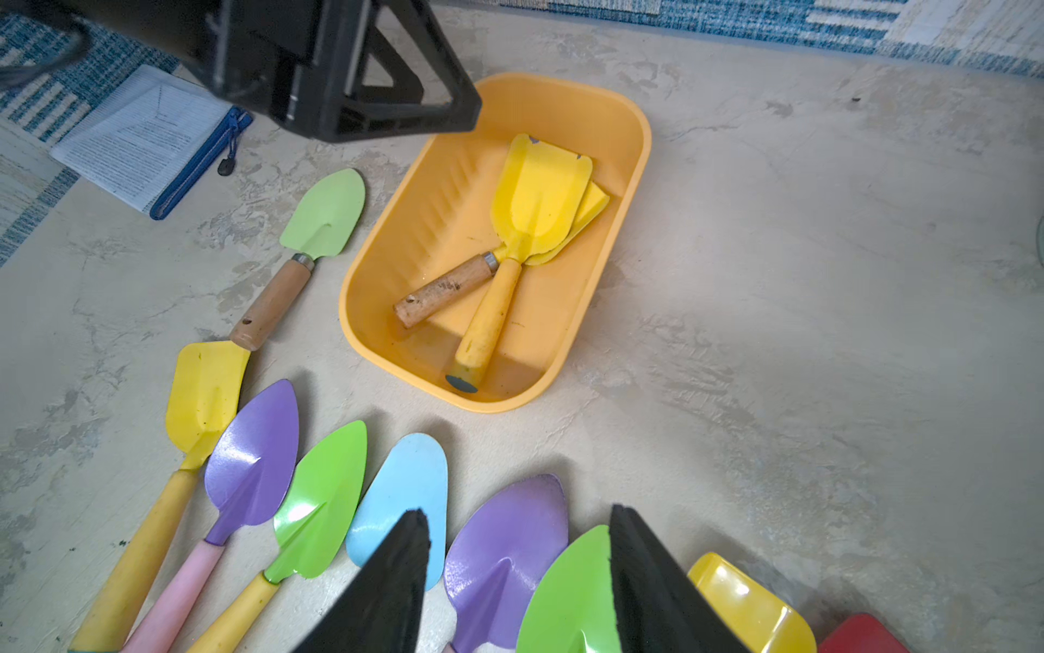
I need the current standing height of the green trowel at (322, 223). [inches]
1.2 inches
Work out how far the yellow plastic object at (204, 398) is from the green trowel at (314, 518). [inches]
5.6 inches
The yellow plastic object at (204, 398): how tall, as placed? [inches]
0.6 inches
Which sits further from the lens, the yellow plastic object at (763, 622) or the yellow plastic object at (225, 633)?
the yellow plastic object at (225, 633)
